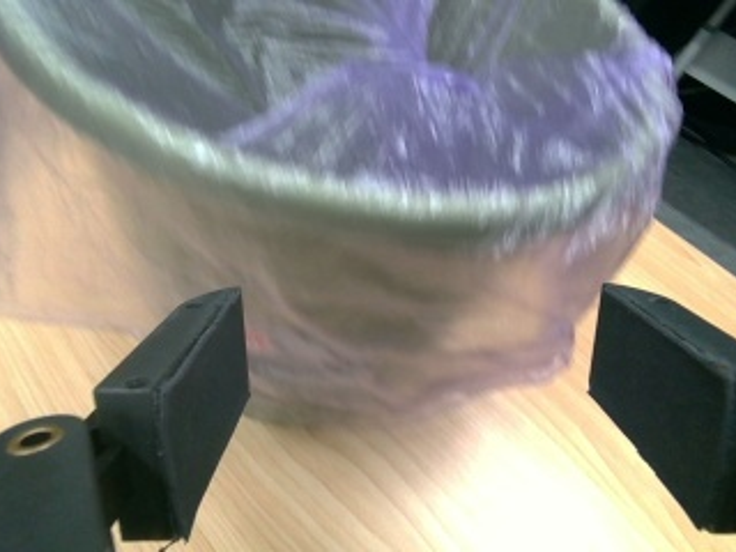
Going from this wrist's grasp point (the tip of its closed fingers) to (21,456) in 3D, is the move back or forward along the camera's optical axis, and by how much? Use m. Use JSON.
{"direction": "back", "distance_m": 0.055}

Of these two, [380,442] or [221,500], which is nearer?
[221,500]

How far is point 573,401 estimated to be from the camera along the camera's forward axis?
323 mm

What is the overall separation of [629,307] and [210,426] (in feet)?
0.243

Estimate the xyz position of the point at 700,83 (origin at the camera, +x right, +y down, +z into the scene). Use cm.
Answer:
(119.2, -68.8, 175.8)

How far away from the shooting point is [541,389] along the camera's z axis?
32.2 cm

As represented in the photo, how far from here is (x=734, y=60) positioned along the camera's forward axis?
1.535 m

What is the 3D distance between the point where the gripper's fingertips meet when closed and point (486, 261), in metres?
0.027

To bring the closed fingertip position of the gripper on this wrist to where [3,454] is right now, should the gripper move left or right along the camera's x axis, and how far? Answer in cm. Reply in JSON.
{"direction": "left", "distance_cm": 5.3}

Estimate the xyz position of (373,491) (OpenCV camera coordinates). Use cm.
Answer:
(0.3, 11.3, 26.3)

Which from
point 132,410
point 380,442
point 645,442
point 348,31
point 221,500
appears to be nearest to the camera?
point 132,410

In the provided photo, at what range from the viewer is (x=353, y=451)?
0.272 m

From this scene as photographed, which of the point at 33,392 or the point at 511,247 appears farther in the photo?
the point at 33,392

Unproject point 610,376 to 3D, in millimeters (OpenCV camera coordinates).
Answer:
(46, 19, 94)

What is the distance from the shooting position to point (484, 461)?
0.285 m

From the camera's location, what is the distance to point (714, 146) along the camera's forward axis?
1.825 meters

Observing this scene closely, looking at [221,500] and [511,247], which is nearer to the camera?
[511,247]

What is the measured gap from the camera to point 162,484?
0.067 metres

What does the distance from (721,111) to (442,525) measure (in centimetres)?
209.8

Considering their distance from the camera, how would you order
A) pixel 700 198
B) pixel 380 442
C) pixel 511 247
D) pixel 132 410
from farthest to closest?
pixel 700 198 → pixel 380 442 → pixel 511 247 → pixel 132 410

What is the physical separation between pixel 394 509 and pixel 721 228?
5.725 feet

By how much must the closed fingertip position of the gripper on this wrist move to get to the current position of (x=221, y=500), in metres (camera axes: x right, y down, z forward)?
(-0.082, 0.103, 0.133)

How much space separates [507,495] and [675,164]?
184.4cm

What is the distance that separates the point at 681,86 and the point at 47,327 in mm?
2142

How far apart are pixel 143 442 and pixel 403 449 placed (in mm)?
232

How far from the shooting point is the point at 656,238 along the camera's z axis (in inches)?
17.33

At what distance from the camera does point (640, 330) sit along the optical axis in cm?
8.4
